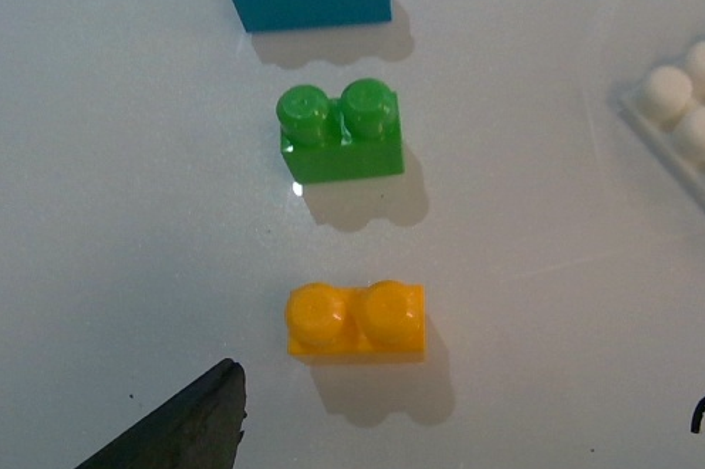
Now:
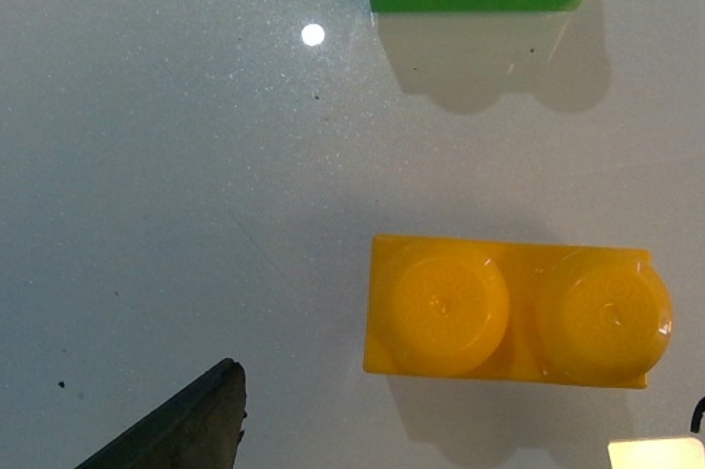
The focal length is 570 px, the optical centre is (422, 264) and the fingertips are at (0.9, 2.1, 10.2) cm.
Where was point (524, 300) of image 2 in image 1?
[359, 309]
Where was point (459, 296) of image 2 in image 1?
[320, 304]
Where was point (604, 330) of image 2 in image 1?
[383, 315]
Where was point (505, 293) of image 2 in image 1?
[341, 302]
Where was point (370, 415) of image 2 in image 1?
[306, 401]
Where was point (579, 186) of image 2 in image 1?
[413, 262]
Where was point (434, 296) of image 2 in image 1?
[309, 306]
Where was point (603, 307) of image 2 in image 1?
[382, 305]
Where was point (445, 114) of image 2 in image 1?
[339, 233]
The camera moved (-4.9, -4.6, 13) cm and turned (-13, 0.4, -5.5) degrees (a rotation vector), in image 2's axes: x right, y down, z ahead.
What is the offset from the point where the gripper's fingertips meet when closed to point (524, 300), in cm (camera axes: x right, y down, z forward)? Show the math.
Match in image 1: (359, 309)
Lens distortion: small
With the camera's turn undone = (359, 309) rotated by (13, -0.4, 5.5) degrees = (357, 173)
Disparity in x = 357 − 524 = -167 px
Pixels from centre = 357 − 422 = -65 px
Depth = (focal length × move right − pixels from centre × move ahead) / disparity = (570 × (-4.9) − (-65) × 13) / (-167) = (-2793 − (-845)) / (-167) = -1948 / (-167) = 11.7 cm
Right of the camera = (x − centre x) × depth / focal length = (524 − 422) × 11.7 / 570 = 2.1 cm
Down from the camera = (y − centre y) × depth / focal length = (300 − 264) × 11.7 / 570 = 0.7 cm
Offset = (right, down, depth) − fingertips = (2.1, 0.7, 11.7) − (0.9, 2.1, 10.2) = (1.2, -1.4, 1.5) cm
Between the fingers? no
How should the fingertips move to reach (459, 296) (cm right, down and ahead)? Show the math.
Match in image 1: (320, 304)
Lens distortion: small
With the camera's turn undone = (320, 304) rotated by (13, -0.4, 5.5) degrees = (318, 164)
Disparity in x = 318 − 459 = -141 px
Pixels from centre = 318 − 422 = -104 px
Depth = (focal length × move right − pixels from centre × move ahead) / disparity = (570 × (-4.9) − (-104) × 13) / (-141) = (-2793 − (-1352)) / (-141) = -1441 / (-141) = 10.2 cm
Right of the camera = (x − centre x) × depth / focal length = (459 − 422) × 10.2 / 570 = 0.7 cm
Down from the camera = (y − centre y) × depth / focal length = (296 − 264) × 10.2 / 570 = 0.6 cm
Offset = (right, down, depth) − fingertips = (0.7, 0.6, 10.2) − (0.9, 2.1, 10.2) = (-0.2, -1.5, 0.0) cm
Between the fingers? maybe
